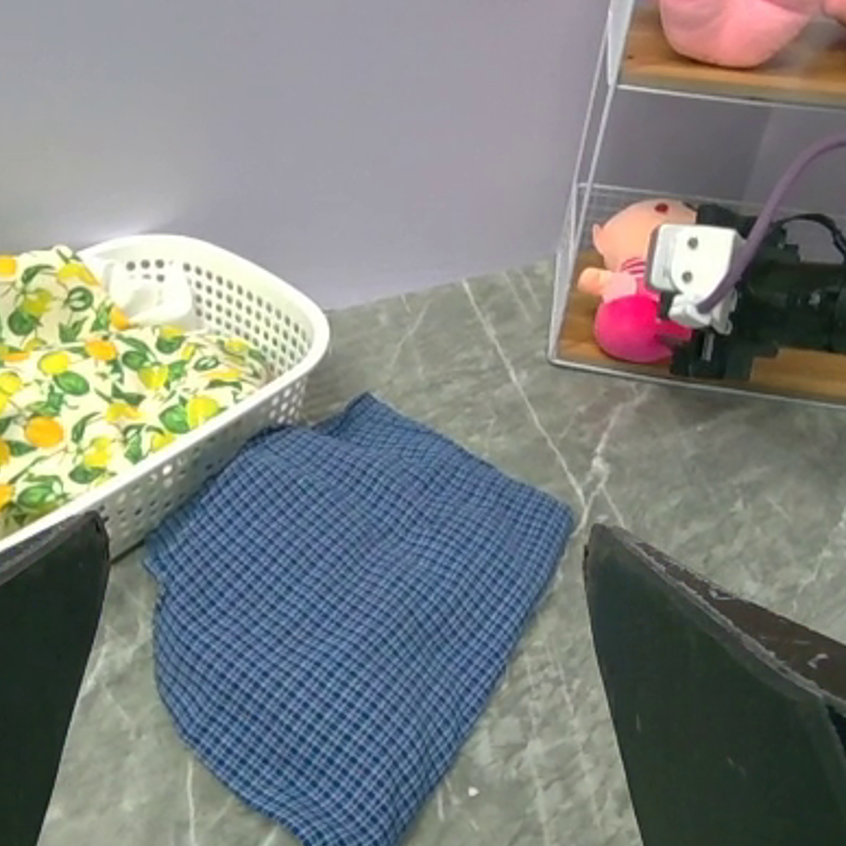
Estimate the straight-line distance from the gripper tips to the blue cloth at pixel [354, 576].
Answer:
35.8cm.
